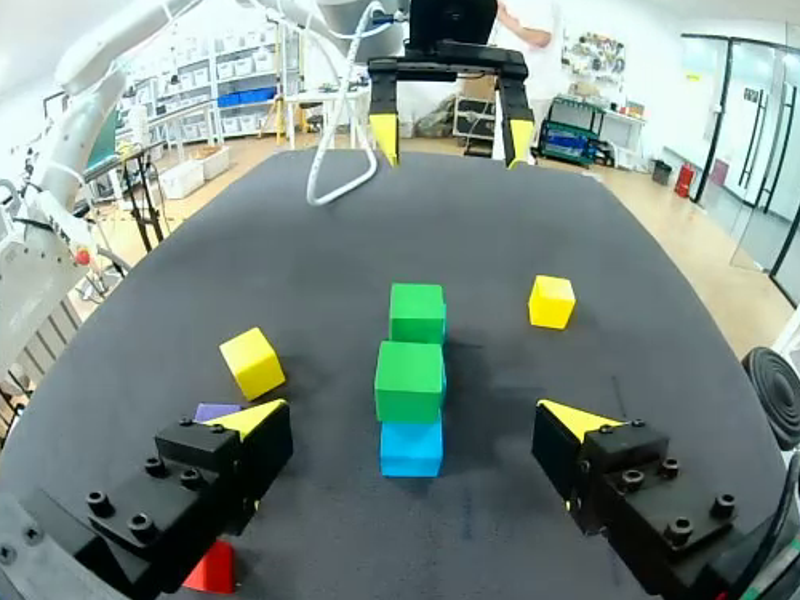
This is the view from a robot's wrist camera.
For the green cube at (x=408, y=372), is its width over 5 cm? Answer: no
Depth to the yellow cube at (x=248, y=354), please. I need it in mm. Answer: Approximately 185 mm.
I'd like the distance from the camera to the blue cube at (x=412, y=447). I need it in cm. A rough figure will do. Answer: Somewhere near 15 cm.
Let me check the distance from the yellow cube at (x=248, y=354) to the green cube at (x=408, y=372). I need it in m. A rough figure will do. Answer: Roughly 0.11 m.
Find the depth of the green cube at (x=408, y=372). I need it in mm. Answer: Looks like 151 mm.
